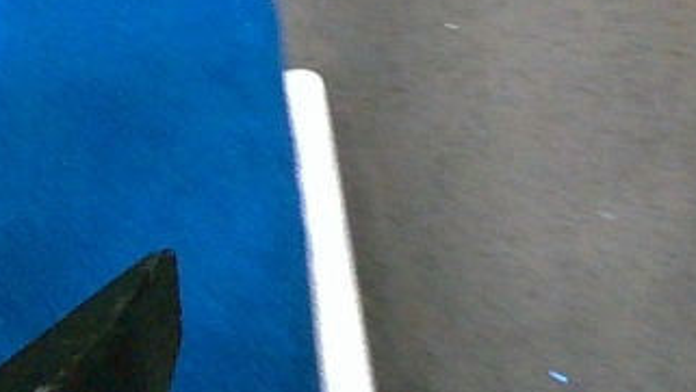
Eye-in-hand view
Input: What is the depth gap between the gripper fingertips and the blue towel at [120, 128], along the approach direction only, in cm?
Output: 14.9
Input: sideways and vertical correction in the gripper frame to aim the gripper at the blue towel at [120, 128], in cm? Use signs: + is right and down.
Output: [-10.8, 6.8]
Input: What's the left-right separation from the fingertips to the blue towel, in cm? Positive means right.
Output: -10.8
